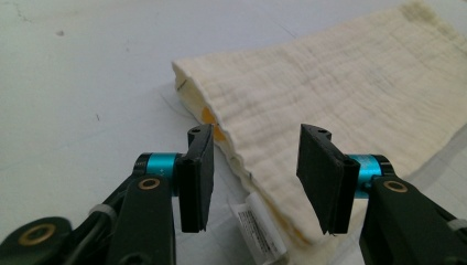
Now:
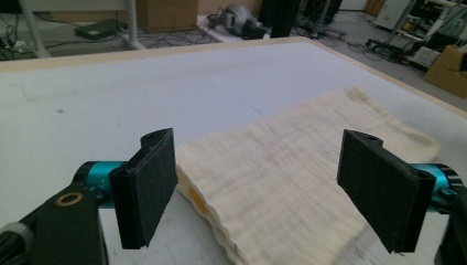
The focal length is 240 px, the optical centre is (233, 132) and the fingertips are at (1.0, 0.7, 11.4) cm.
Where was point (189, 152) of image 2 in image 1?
[206, 67]
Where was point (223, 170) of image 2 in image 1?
[246, 89]
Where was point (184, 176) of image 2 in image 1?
[197, 91]
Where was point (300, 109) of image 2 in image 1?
[346, 29]
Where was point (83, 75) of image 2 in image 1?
out of view
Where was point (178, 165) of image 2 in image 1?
[191, 78]
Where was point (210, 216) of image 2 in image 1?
[225, 144]
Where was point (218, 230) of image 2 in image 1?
[233, 159]
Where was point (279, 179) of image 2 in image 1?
[316, 106]
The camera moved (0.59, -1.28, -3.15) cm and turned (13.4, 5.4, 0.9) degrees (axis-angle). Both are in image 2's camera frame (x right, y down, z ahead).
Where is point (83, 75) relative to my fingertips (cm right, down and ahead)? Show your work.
Same point in image 1: out of view, so can't triangulate
Depth by eye ≈ 28.3 cm
Right of the camera ≈ -18.0 cm
Down from the camera ≈ -6.8 cm
From the fingertips = (right, down, depth) - fingertips = (-18.0, -6.8, 28.3) - (1.0, 0.7, 11.4) = (-19.0, -7.5, 16.9) cm
Is that point where the fingertips would close? no
